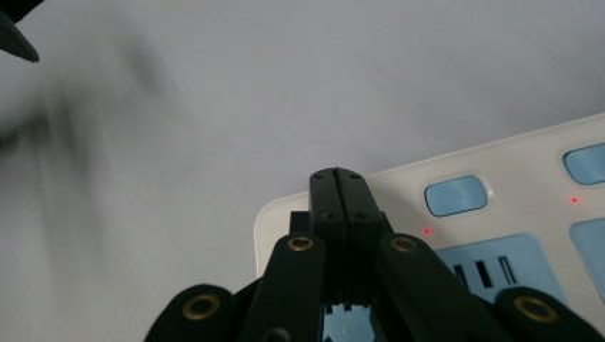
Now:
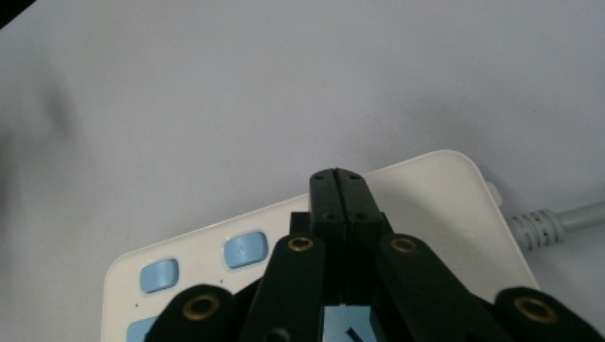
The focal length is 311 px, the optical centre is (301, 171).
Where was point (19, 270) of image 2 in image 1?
[109, 225]
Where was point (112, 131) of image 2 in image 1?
[209, 82]
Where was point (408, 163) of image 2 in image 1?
moved
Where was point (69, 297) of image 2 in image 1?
[173, 255]
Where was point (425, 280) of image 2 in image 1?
on the gripper
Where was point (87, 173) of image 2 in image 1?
[183, 125]
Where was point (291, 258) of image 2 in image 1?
on the gripper
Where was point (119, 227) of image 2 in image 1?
[229, 182]
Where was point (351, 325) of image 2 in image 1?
out of view
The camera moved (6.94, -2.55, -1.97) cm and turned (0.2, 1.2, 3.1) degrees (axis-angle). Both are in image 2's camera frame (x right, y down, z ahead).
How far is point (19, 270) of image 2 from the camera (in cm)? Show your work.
In image 1: (109, 225)
Lens distortion: small
Without the rotation = (109, 225) rotated by (-0.2, -1.2, -3.1) degrees = (103, 237)
Disparity in x = 103 - 19 = 84 px
Pixels from centre = 103 - 301 = -198 px
Depth = (focal length * move right - pixels from centre * move ahead) / disparity = (311 * 6.94 - (-198) * (-1.97)) / 84 = (2158.34 - 390.06) / 84 = 1768.28 / 84 = 21.1 cm
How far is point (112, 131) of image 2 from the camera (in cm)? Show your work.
In image 1: (209, 82)
Lens distortion: small
Without the rotation = (209, 82) rotated by (-0.2, -1.2, -3.1) degrees = (197, 88)
Disparity in x = 197 - 112 = 85 px
Pixels from centre = 197 - 301 = -104 px
Depth = (focal length * move right - pixels from centre * move ahead) / disparity = (311 * 6.94 - (-104) * (-1.97)) / 85 = (2158.34 - 204.88) / 85 = 1953.46 / 85 = 23.0 cm
